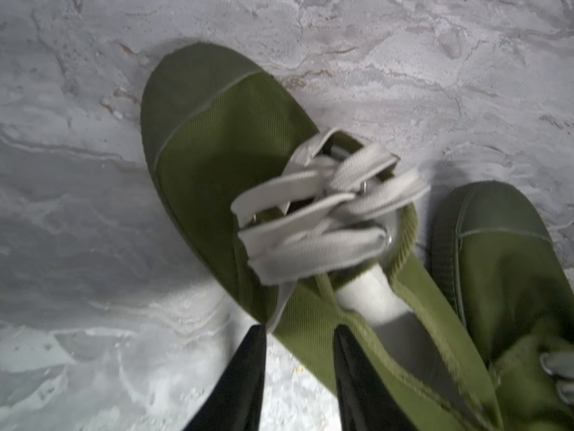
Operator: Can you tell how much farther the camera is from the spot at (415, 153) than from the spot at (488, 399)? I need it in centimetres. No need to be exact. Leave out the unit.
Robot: 8
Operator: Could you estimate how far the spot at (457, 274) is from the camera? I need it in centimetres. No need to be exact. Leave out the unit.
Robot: 16
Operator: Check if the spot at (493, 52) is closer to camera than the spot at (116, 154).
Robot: no
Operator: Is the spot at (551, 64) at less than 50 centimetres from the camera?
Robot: yes
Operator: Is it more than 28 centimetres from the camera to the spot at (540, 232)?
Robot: no
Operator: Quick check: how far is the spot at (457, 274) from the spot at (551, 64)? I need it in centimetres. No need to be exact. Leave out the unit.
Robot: 31
